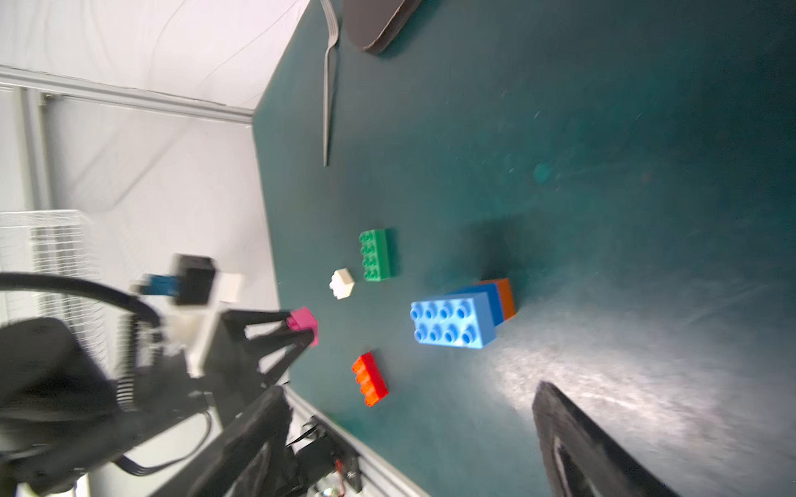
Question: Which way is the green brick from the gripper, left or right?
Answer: Going by the photo, left.

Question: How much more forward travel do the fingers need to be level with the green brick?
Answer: 10.7in from the fingertips.

